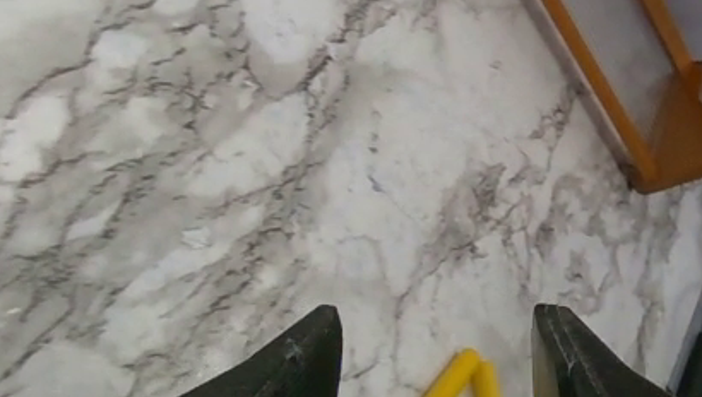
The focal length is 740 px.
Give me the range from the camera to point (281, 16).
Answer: 340 mm
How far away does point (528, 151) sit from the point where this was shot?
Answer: 448 mm
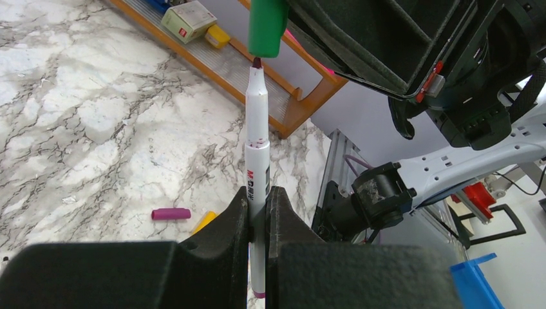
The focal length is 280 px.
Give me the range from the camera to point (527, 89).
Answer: 230 mm
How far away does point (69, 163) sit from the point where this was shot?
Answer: 280 mm
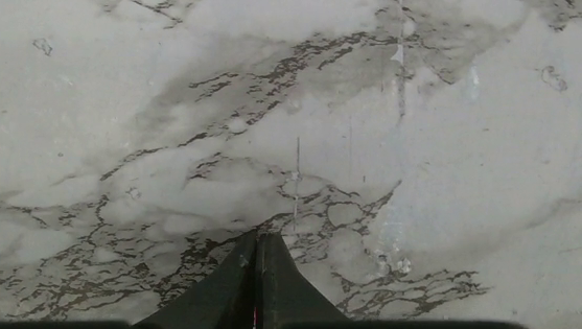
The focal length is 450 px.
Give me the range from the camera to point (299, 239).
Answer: 157 mm
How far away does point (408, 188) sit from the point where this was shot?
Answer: 163 mm
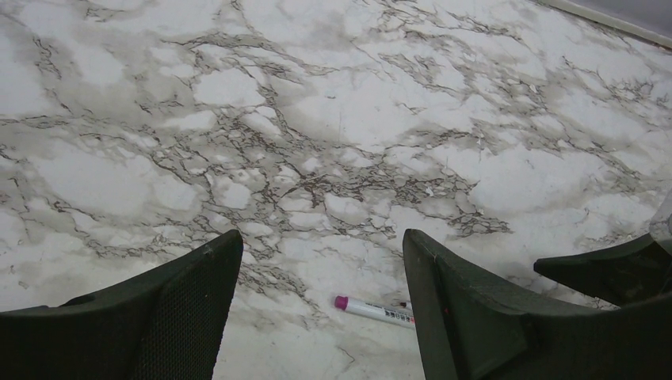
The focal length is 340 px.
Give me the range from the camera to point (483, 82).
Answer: 381 mm
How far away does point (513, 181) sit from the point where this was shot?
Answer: 348 mm
